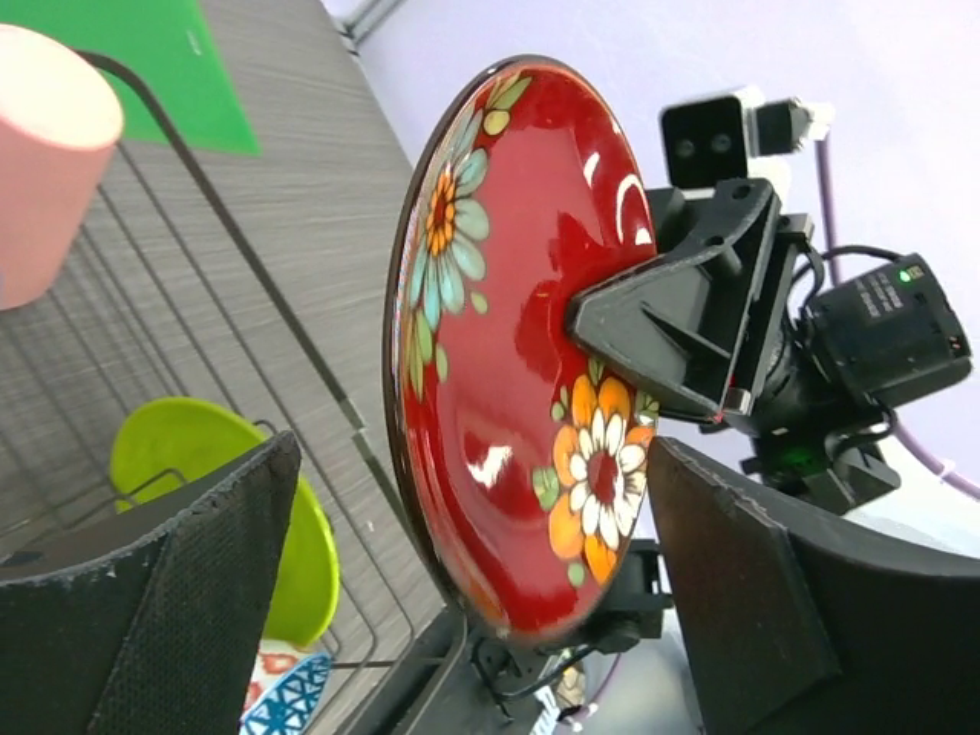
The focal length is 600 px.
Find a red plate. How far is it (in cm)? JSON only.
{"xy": [518, 440], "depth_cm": 15.8}
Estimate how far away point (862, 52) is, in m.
0.619
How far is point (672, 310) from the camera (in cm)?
22.0
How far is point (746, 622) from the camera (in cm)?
9.2
